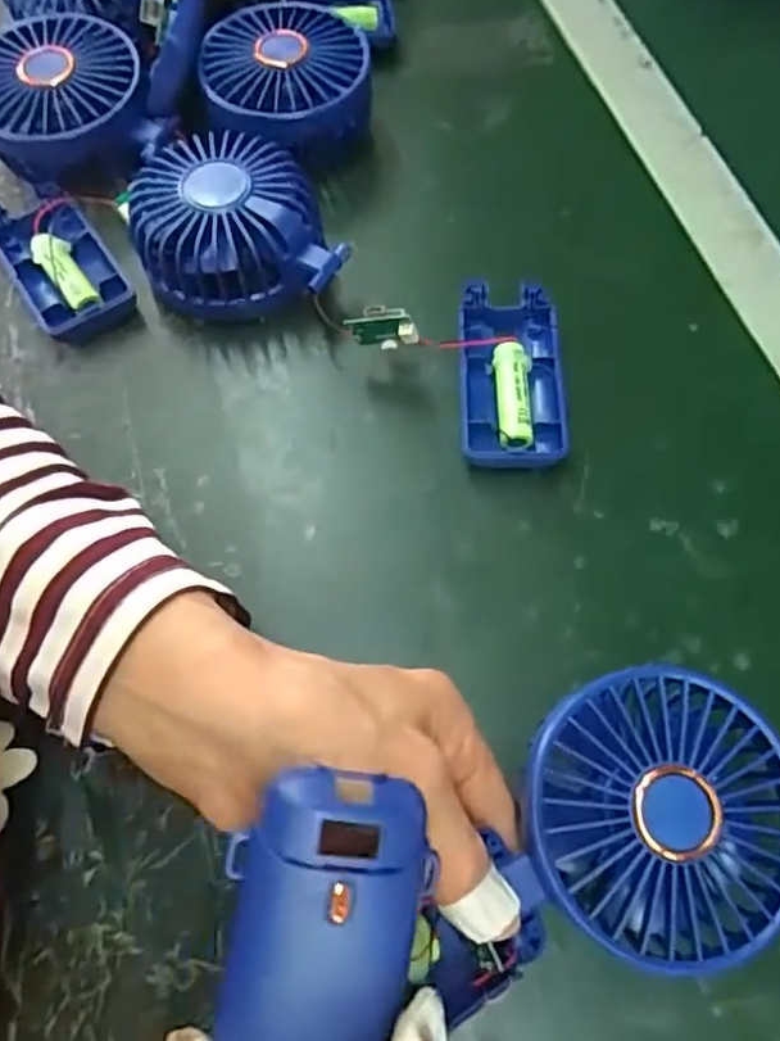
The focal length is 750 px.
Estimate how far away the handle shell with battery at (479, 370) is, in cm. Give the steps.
Opposite edges: (525, 283), (532, 470)
True size ≈ 8.5 cm
Size in pixels = √((532 - 525)² + (470 - 283)²) = 187 px
Distance from the camera = focal length · true size / size in pixels = 750 · 8.5 / 187 = 34.1 cm
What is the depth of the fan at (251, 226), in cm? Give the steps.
Opposite edges: (135, 247), (349, 247)
True size ≈ 10.3 cm
Size in pixels = 349 - 135 = 214 px
Distance from the camera = focal length · true size / size in pixels = 750 · 10.3 / 214 = 36.1 cm
